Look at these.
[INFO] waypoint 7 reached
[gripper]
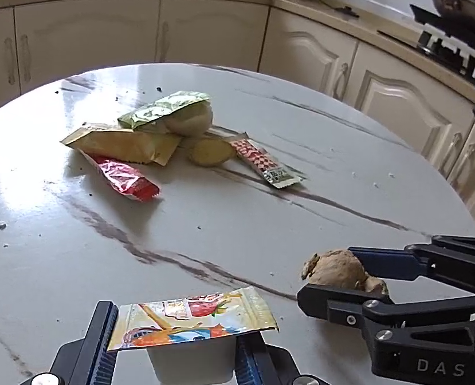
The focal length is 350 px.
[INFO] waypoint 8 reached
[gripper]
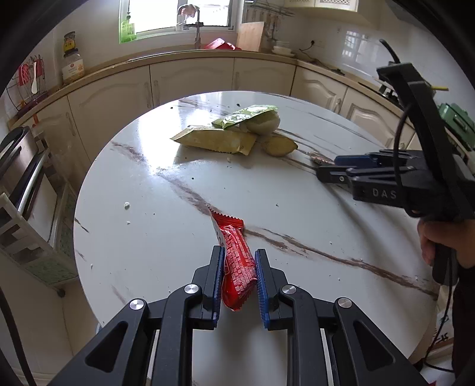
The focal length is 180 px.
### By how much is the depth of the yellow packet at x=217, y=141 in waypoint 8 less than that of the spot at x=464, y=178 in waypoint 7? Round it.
58 cm.

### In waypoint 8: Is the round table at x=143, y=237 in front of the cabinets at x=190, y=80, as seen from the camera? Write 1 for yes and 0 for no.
1

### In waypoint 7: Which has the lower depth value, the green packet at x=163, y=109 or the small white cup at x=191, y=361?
The small white cup.

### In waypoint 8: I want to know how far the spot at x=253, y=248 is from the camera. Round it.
15 cm.

